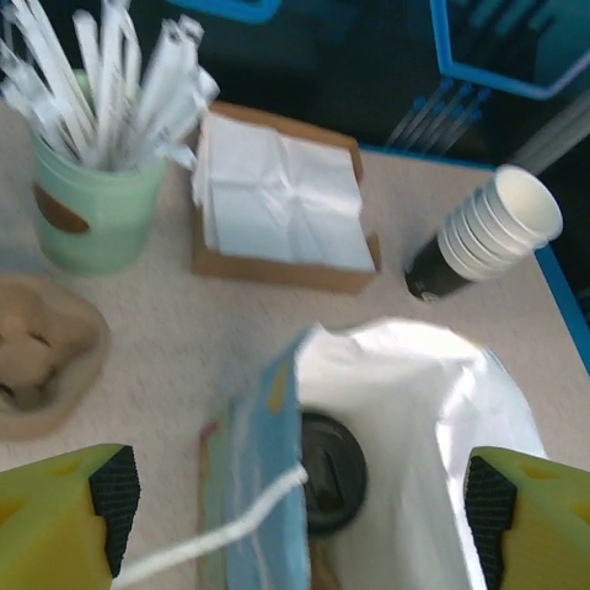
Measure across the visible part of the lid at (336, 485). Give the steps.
Physical size ≈ 7.4 cm
Endpoints: (330, 418), (340, 529)
Size in pixels = √((340 - 330)² + (529 - 418)²) = 111 px
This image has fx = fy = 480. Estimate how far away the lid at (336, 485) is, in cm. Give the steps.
Distance = focal length · physical size / size in pixels = 480 · 7.4 / 111 = 32.0 cm
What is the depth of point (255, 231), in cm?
51.2
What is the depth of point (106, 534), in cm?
8.2
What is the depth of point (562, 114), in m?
0.772
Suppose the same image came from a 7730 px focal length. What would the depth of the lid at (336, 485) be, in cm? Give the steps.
Distance = focal length · physical size / size in pixels = 7730 · 7.4 / 111 = 515.3 cm
